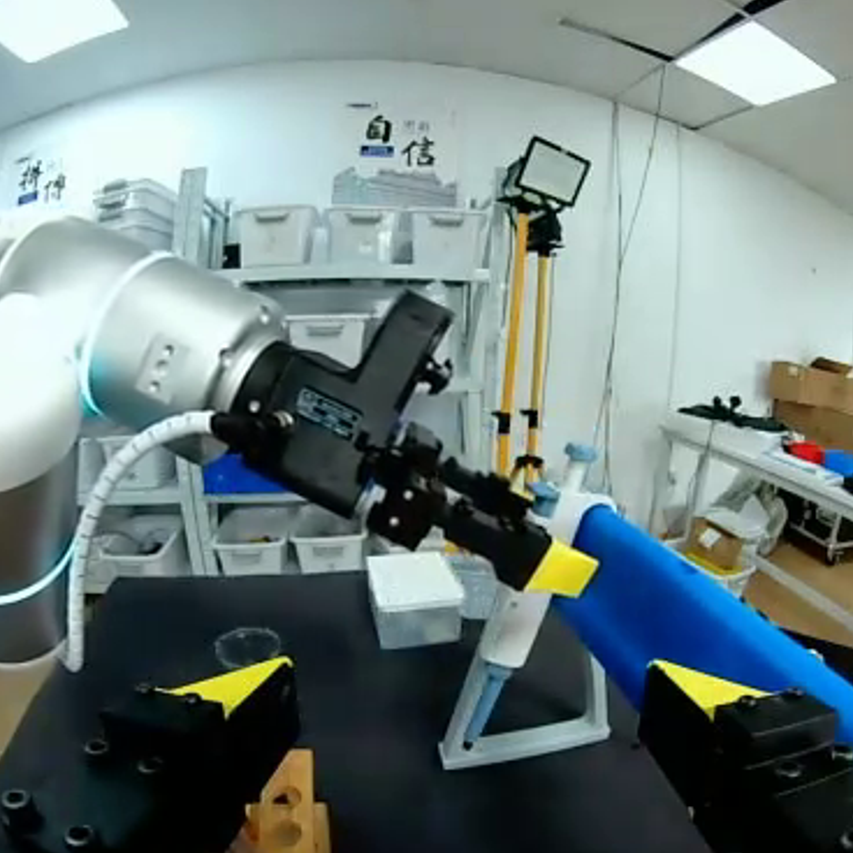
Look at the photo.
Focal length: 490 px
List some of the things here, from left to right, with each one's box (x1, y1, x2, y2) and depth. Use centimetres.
- white storage bin: [93, 178, 176, 225]; 124.0 cm
- white storage bin: [100, 213, 174, 250]; 139.9 cm
- white storage bin: [102, 438, 176, 489]; 166.0 cm
- white storage bin: [213, 508, 292, 577]; 190.5 cm
- metal shelf: [216, 262, 489, 285]; 154.2 cm
- white storage bin: [236, 206, 318, 267]; 146.4 cm
- white storage bin: [287, 313, 369, 366]; 157.9 cm
- white storage bin: [290, 505, 364, 575]; 184.1 cm
- white storage bin: [327, 206, 403, 262]; 157.5 cm
- white storage bin: [366, 554, 464, 649]; 55.9 cm
- white storage bin: [410, 209, 487, 271]; 164.1 cm
- white storage bin: [447, 552, 498, 621]; 67.6 cm

